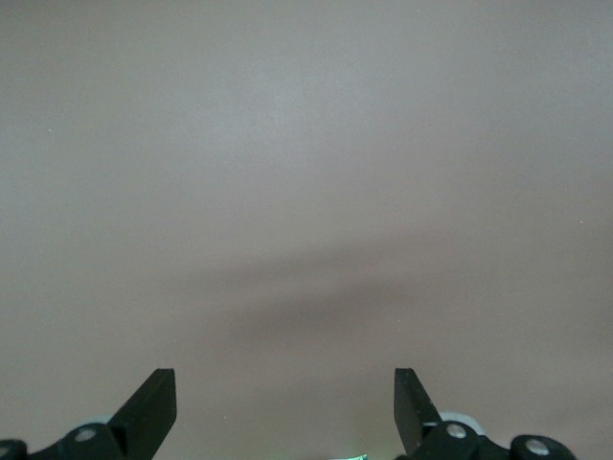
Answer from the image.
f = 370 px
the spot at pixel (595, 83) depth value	56.2 cm.
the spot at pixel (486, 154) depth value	57.6 cm.
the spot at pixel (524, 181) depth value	58.5 cm.
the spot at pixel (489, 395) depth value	64.9 cm.
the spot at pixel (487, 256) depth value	60.4 cm.
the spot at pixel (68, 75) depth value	53.3 cm.
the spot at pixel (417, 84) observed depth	55.4 cm.
